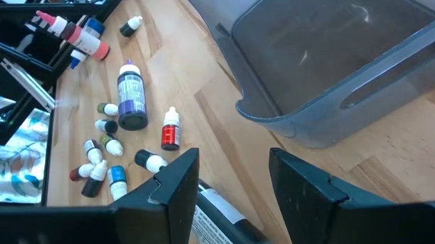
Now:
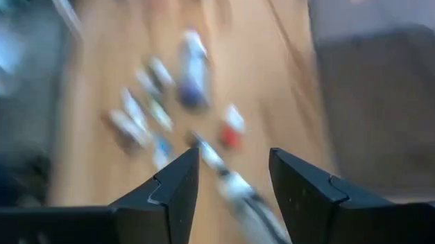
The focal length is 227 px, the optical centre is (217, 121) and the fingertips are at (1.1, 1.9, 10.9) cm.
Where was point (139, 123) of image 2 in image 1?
[96, 162]
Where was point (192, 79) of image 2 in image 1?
[131, 98]
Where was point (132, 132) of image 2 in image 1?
[93, 174]
